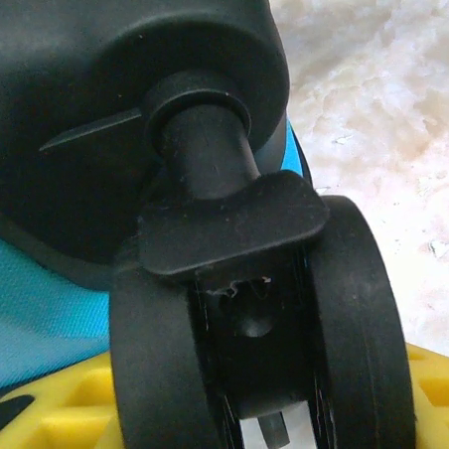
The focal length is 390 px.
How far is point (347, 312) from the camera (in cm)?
5.9
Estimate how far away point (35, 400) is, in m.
0.062
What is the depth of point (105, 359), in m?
0.077
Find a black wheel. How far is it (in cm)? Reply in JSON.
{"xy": [363, 408], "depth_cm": 5.7}
